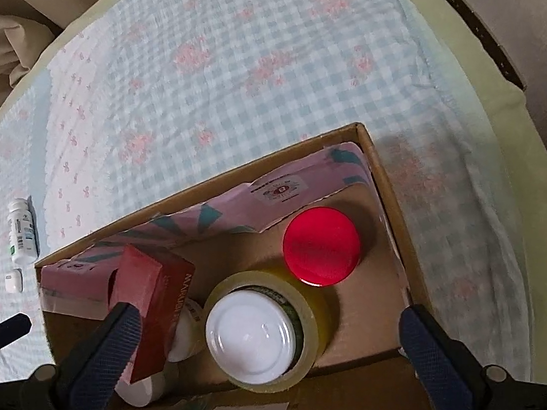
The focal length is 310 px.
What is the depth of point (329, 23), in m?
0.24
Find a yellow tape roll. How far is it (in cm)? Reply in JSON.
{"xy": [313, 303], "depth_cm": 20.0}
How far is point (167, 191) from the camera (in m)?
0.29
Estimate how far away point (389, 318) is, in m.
0.20
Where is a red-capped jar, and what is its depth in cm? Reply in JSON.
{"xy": [321, 246], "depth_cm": 19.0}
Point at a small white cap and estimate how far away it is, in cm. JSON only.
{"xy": [14, 279], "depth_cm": 39.8}
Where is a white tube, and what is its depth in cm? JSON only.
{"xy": [21, 237], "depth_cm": 36.3}
